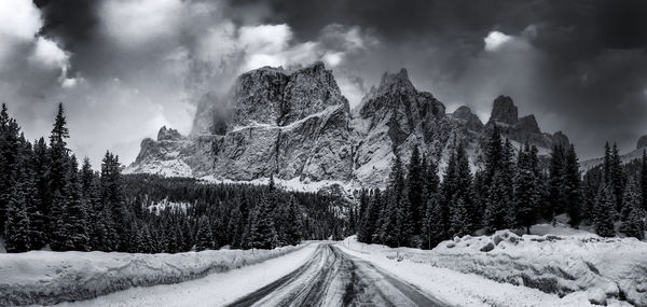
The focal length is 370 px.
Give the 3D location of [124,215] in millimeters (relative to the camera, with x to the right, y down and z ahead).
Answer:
(-32777, 10304, 61531)

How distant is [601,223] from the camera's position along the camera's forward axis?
5441 cm

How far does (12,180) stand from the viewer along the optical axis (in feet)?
146

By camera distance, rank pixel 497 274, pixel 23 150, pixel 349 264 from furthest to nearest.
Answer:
pixel 23 150 > pixel 349 264 > pixel 497 274

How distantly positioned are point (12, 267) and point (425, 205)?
188ft

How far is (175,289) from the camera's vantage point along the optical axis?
1260 centimetres

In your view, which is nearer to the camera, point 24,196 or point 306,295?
point 306,295

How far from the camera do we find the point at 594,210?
182ft

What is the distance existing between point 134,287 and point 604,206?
208ft

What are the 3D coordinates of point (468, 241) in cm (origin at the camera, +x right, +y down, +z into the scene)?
(1174, 716, 3023)

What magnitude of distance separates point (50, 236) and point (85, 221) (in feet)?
12.6

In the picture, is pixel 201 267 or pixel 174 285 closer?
pixel 174 285

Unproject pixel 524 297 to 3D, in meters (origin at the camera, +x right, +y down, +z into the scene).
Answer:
(6.27, 4.51, 11.65)

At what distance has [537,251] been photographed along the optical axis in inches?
547

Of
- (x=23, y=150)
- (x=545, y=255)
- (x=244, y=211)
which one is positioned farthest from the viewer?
(x=244, y=211)

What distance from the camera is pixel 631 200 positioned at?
56.5m

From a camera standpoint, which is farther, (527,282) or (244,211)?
(244,211)

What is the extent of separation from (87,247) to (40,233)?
4986mm

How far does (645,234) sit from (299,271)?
64.3 m

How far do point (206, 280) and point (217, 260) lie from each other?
9.83 ft

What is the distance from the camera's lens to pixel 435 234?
54375mm

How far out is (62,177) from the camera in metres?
47.6

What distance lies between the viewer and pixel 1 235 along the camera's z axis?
44.0 metres
